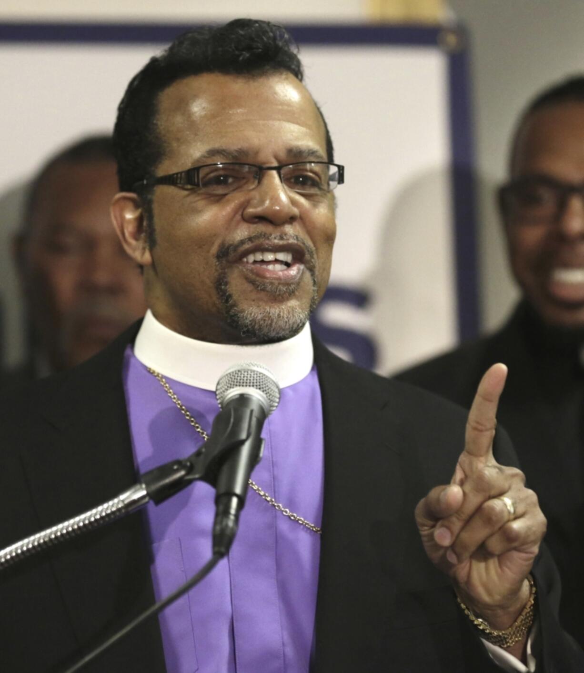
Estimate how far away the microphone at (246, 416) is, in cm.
394.1
